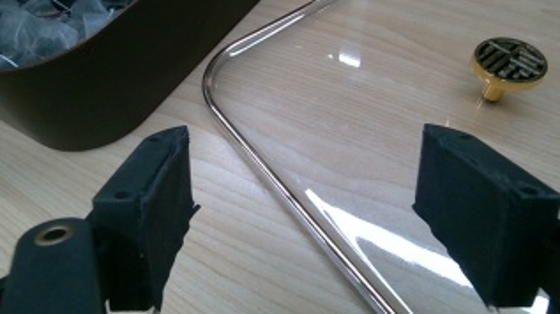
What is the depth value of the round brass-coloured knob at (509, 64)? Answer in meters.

0.183 meters

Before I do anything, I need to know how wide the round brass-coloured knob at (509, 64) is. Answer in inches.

1.3 inches

